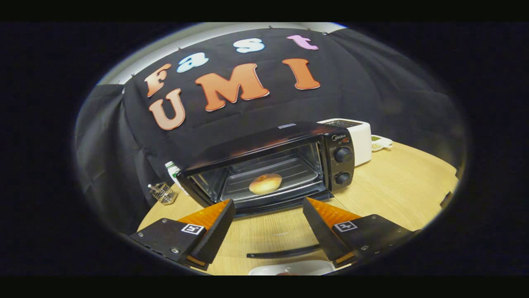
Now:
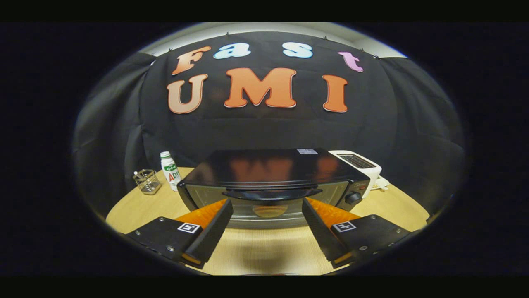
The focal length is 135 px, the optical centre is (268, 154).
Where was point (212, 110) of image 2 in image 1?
[197, 118]
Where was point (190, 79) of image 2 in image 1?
[166, 96]
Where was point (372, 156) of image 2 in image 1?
[362, 119]
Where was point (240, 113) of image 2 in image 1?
[223, 113]
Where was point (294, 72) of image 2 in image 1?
[254, 65]
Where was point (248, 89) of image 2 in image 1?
[221, 90]
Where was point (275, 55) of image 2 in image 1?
[231, 55]
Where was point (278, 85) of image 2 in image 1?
[245, 80]
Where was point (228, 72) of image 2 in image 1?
[196, 81]
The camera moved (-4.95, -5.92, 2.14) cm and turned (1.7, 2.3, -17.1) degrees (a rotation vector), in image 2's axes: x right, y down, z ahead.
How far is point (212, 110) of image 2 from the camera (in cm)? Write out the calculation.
Match in image 1: (197, 118)
Lens distortion: too large to triangulate
Estimated depth ≈ 67.4 cm
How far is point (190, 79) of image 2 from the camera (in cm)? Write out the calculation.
Match in image 1: (166, 96)
Lens distortion: too large to triangulate
Estimated depth ≈ 58.9 cm
